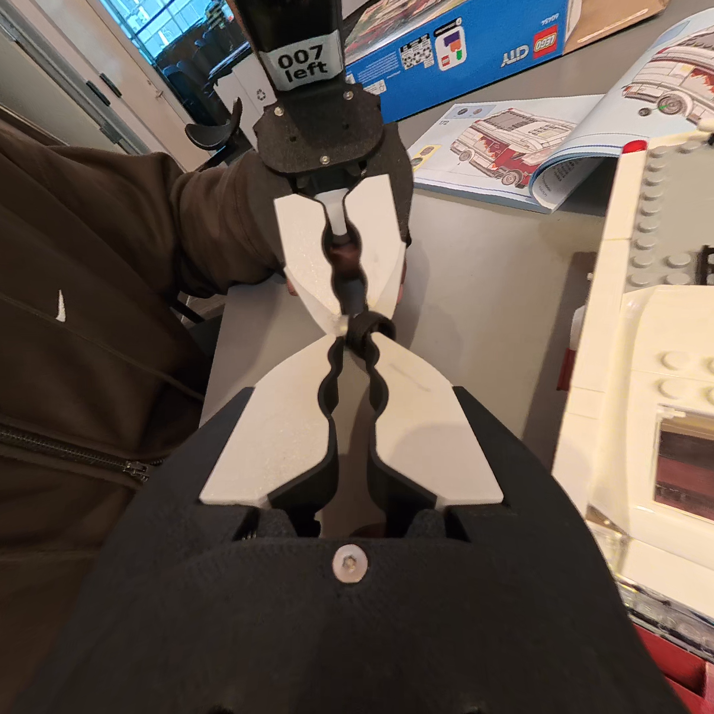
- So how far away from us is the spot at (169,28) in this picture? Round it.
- It's roughly 336 centimeters from the lens.
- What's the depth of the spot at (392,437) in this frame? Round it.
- Roughly 8 centimeters from the viewpoint.
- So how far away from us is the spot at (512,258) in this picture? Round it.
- 21 centimeters, roughly.
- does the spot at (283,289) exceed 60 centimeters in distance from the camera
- No.
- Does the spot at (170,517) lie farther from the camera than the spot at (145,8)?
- No.
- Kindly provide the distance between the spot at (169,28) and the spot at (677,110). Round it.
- The distance is about 530 centimeters.
